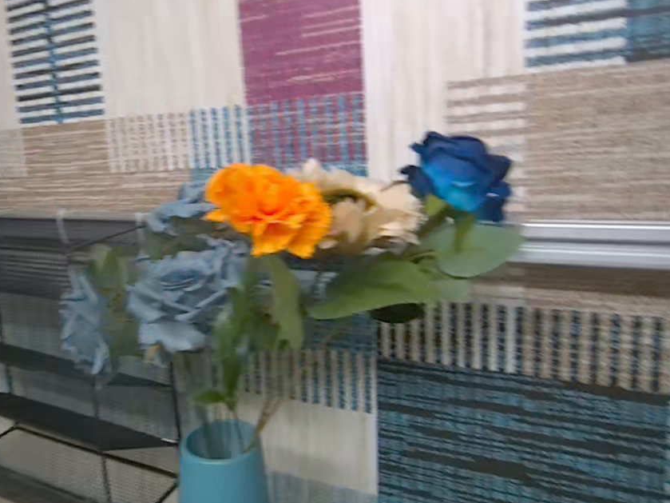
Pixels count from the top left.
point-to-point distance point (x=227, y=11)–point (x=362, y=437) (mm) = 447
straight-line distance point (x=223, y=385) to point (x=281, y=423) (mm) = 283
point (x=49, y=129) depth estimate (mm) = 674
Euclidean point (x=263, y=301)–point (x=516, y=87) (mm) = 277
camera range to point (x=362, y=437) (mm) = 596
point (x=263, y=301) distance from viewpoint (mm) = 383
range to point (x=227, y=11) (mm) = 549
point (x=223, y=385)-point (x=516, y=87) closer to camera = point (x=223, y=385)
